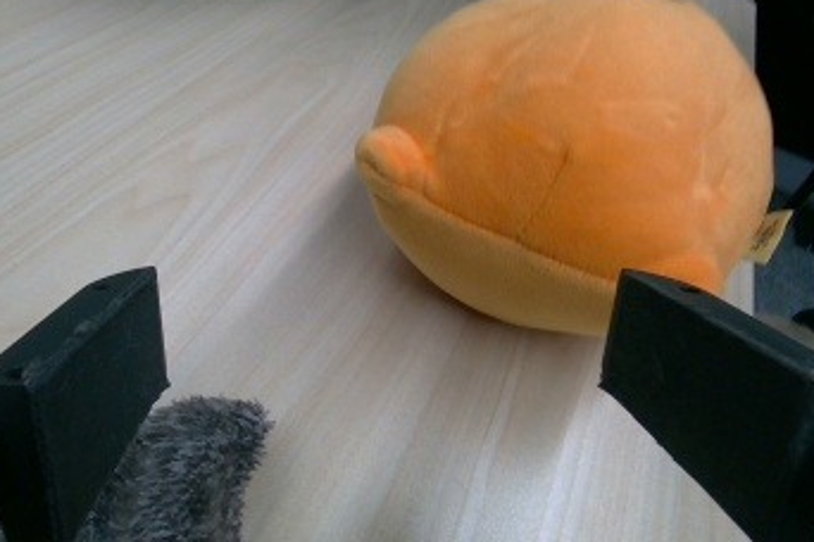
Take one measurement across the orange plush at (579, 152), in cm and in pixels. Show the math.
Actual size ≈ 12.1 cm
Opposite edges: (381, 222), (759, 89)
Size in pixels = sqrt((759 - 381)^2 + (222 - 89)^2) = 401 px
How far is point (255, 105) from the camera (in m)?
0.273
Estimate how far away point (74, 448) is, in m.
0.068
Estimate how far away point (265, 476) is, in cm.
15.7
